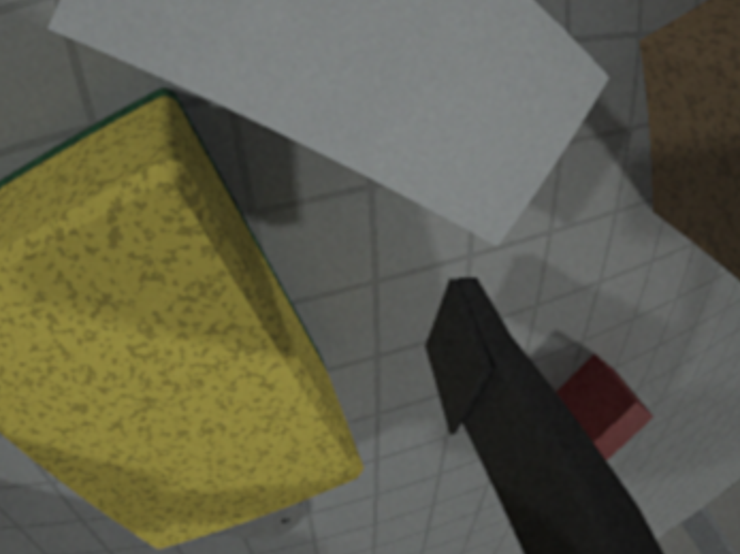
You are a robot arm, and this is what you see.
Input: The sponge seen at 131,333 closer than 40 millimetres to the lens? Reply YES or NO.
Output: NO
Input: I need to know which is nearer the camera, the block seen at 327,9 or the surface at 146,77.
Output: the block seen at 327,9
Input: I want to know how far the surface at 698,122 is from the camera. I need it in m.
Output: approx. 0.122 metres
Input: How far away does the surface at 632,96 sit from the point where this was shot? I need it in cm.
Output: approx. 13.7 centimetres
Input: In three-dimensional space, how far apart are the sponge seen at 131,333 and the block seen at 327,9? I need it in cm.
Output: approx. 5.4 centimetres
